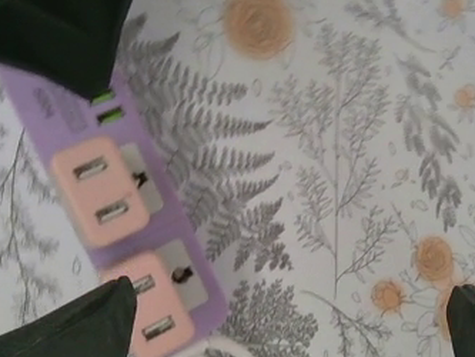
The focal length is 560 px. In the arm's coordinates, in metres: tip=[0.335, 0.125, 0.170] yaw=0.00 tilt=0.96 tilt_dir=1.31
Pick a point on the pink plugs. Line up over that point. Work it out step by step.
Pink plugs: pixel (104, 190)
Spot straight below the gripper: (198, 275)
Gap right in the image ≈ -0.045 m
Gap up in the image ≈ 0.034 m
Image right, in the arm's axes = (cos(yaw), sin(yaw)) = (cos(0.00), sin(0.00)) = (1.000, 0.000)
Image up, in the arm's axes = (-sin(yaw), cos(yaw)) = (0.000, 1.000)
Move = gap right × image right + gap up × image up = -0.045 × (1.000, 0.000) + 0.034 × (0.000, 1.000) = (-0.045, 0.034) m
New position = tip + move = (0.335, 0.125) + (-0.045, 0.034) = (0.290, 0.159) m
Length of the move = √((-0.045)² + 0.034²) = 0.056 m
Lined up already (within 0.02 m)? 0.056 ≥ 0.02, so no
